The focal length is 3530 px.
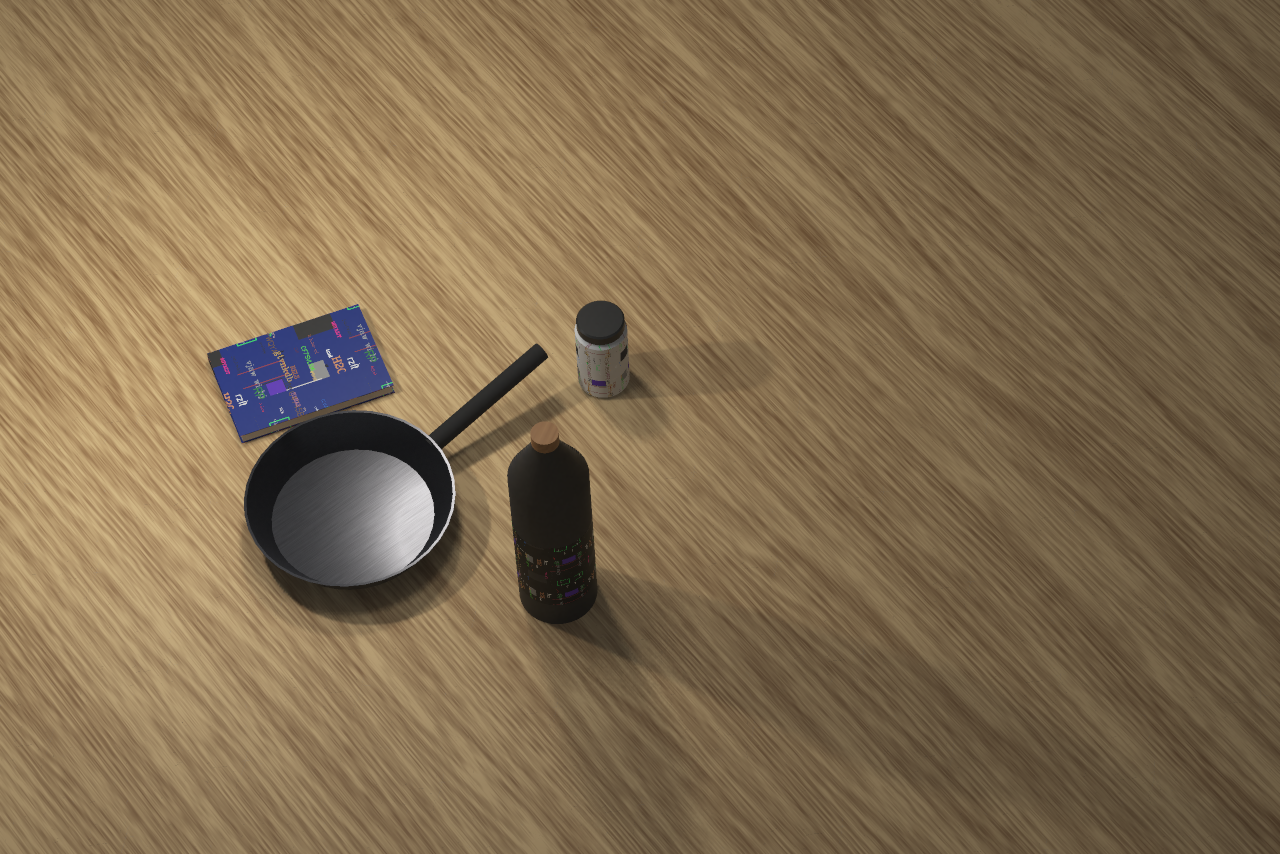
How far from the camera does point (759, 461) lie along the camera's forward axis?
4059mm

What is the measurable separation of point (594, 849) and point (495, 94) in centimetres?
106.6

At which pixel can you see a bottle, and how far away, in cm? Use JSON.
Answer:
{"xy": [552, 528], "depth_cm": 378.1}

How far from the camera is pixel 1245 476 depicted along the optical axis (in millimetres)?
4028

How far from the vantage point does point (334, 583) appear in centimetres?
397.5

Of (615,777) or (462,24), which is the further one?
(462,24)

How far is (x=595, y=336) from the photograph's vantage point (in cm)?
401.9

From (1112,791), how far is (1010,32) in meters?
1.083

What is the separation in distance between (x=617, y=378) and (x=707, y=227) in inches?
10.73

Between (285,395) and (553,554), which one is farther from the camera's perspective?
(285,395)

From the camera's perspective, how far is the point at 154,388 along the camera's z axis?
4.142 m

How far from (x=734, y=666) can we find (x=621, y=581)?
169 millimetres

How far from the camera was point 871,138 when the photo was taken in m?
4.328

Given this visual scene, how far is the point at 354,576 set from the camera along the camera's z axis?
3.980 meters

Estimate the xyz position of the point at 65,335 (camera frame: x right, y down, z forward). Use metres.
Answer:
(-0.682, -0.109, 4.190)

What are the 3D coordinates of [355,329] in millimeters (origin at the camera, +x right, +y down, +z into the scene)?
(-336, -115, 4164)

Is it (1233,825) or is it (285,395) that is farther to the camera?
(285,395)

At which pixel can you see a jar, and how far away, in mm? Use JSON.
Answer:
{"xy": [602, 349], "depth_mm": 4033}

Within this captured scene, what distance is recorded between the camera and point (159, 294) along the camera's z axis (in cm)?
422.1
